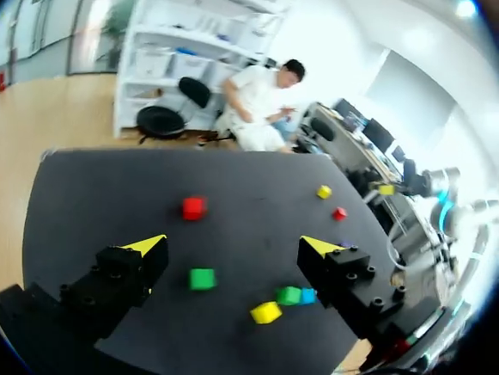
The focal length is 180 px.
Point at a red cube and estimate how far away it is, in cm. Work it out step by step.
Pixel: (194, 209)
Opposite edges: (194, 197), (194, 219)
Size in pixels = 219 - 197 = 22 px
Actual size ≈ 4.3 cm
Depth = focal length · actual size / size in pixels = 180 · 4.3 / 22 = 35.2 cm
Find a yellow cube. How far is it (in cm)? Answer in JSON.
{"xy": [267, 312], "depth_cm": 22.6}
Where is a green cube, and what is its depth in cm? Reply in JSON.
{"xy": [202, 278], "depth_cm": 23.9}
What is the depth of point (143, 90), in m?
1.369
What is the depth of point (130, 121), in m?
1.402
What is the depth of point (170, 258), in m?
0.267
